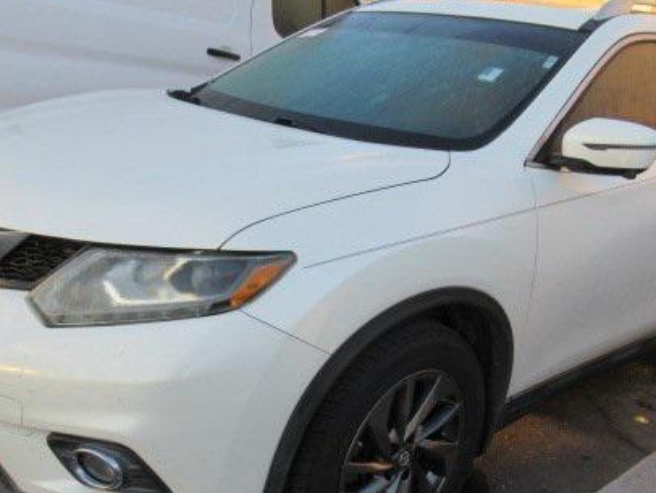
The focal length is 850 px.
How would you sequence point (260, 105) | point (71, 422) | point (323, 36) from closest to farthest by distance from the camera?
point (71, 422)
point (260, 105)
point (323, 36)

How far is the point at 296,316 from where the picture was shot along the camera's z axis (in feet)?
6.39

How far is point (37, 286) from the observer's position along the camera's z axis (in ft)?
6.47

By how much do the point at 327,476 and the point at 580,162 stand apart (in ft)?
4.10

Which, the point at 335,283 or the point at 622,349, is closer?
the point at 335,283

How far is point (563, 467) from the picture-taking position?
10.8 feet

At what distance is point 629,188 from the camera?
9.83ft

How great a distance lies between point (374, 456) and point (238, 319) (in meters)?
0.68

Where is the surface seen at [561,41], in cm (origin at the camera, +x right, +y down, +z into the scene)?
(83, -73, 303)

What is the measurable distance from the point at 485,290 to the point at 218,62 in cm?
314

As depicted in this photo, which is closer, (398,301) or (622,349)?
(398,301)

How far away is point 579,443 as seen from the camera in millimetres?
3484

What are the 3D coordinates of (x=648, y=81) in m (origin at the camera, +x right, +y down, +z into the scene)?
(1.24, -0.64, 3.28)

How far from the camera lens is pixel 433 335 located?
2.34 m

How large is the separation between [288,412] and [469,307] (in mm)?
720

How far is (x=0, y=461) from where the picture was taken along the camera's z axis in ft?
6.56

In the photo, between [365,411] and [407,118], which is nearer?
[365,411]

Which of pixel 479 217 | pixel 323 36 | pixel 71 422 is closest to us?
pixel 71 422

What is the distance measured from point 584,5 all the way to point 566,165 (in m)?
1.13

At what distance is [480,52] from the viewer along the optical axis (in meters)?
3.09

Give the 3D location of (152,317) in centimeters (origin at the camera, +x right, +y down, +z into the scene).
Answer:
(-39, 16, 190)

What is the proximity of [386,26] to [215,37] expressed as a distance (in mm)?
1887

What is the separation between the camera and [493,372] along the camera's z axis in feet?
8.65
